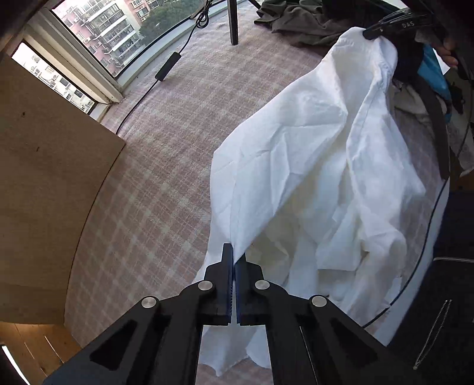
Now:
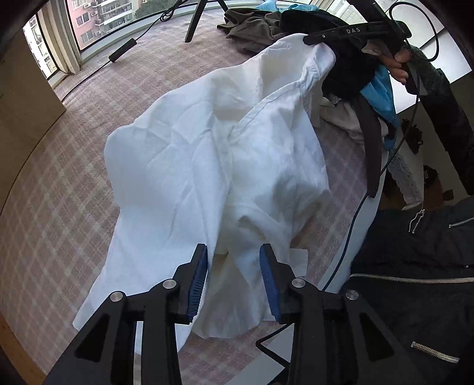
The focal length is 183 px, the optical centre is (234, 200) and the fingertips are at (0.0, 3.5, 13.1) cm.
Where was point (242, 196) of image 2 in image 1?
[381, 221]
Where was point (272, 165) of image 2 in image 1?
[396, 184]
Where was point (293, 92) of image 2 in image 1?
[379, 94]
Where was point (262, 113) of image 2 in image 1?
[369, 121]
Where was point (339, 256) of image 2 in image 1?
[424, 242]
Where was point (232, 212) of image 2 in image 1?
[380, 239]
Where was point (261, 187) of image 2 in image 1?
[392, 208]
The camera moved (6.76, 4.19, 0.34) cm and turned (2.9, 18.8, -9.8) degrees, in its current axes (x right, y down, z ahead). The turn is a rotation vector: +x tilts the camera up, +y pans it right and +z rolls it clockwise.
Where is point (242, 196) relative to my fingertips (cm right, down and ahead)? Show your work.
In image 1: (381, 221)
Lens distortion: too large to triangulate
Depth ≈ 14.5 cm
Right of the camera = (x - centre x) * depth / focal length = (242 - 234) * 14.5 / 183 = 0.6 cm
Down from the camera = (y - centre y) * depth / focal length = (196 - 200) * 14.5 / 183 = -0.3 cm
Offset = (right, down, depth) - fingertips = (0.6, -0.3, 14.5) - (0.0, 3.5, 13.1) = (0.6, -3.8, 1.4) cm
Between the fingers? no
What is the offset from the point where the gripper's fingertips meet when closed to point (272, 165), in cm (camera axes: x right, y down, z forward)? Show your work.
In image 1: (396, 184)
Lens distortion: significant, but it mostly cancels in the depth
Without the rotation = (396, 184) rotated by (-2.9, -18.8, 9.8) degrees = (310, 213)
Shift in y = 213 - 165 = 48 px
Pixels from centre = 213 - 200 = 13 px
Depth = (focal length * move down - pixels from centre * move ahead) / shift = (183 * 4.19 - 13 * 0.34) / 48 = (766.77 - 4.42) / 48 = 762.35 / 48 = 15.9 cm
Right of the camera = (x - centre x) * depth / focal length = (272 - 234) * 15.9 / 183 = 3.3 cm
Down from the camera = (y - centre y) * depth / focal length = (165 - 200) * 15.9 / 183 = -3.0 cm
Offset = (right, down, depth) - fingertips = (3.3, -3.0, 15.9) - (0.0, 3.5, 13.1) = (3.3, -6.5, 2.8) cm
Between the fingers? no
